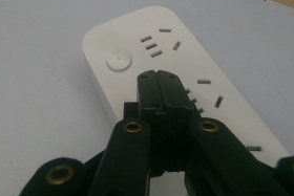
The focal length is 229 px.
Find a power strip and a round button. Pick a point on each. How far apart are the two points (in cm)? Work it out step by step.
Power strip: pixel (155, 62), depth ≈ 13.4 cm
Round button: pixel (119, 61), depth ≈ 13.2 cm
Difference across the image ≈ 2.1 cm
Depth difference = 13.4 − 13.2 = 0.2 cm
Straight-line distance = √(difference across the image² + depth difference²) = √(2.1² + 0.2²) = 2.1 cm
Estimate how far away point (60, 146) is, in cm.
14.0
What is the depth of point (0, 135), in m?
0.14
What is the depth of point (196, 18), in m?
0.19
